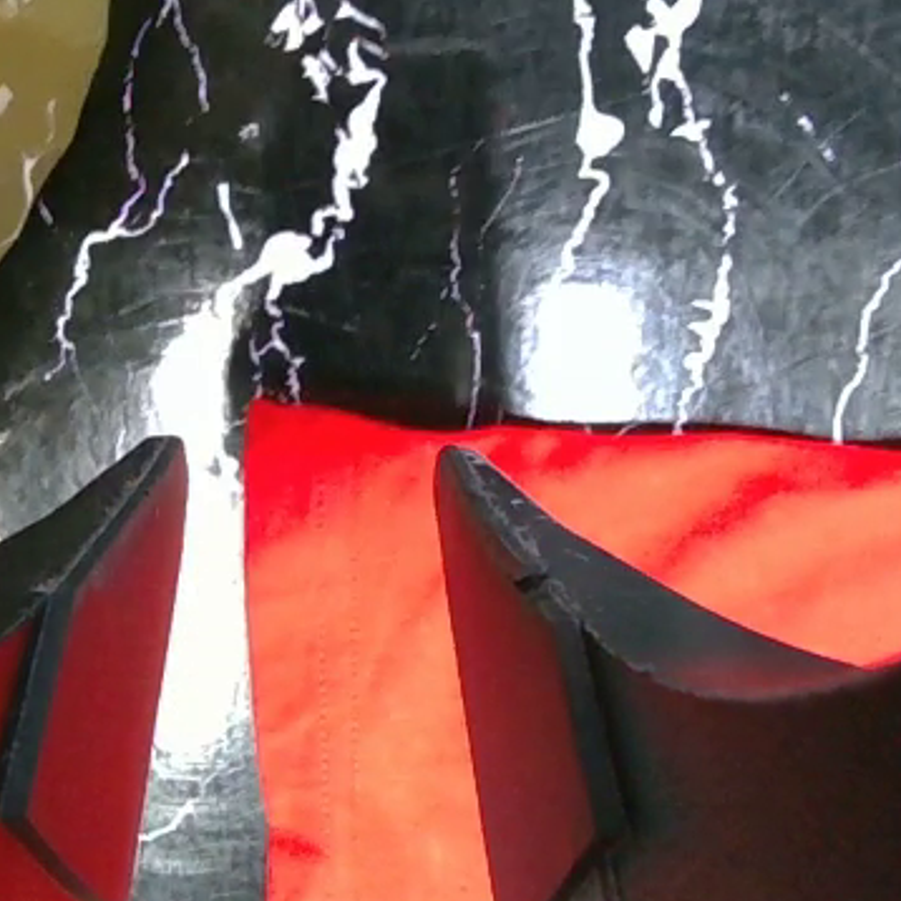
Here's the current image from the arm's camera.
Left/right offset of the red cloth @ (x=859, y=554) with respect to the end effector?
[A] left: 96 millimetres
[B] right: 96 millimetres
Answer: B
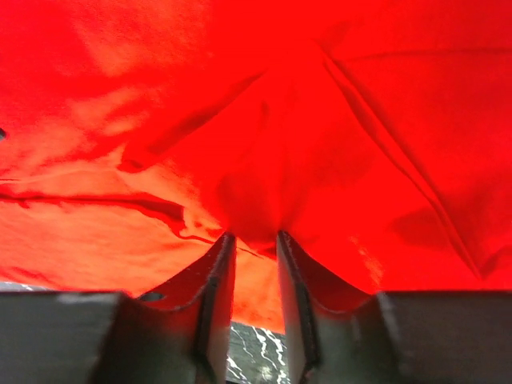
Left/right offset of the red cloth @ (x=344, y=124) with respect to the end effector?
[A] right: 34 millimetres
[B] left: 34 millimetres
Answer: A
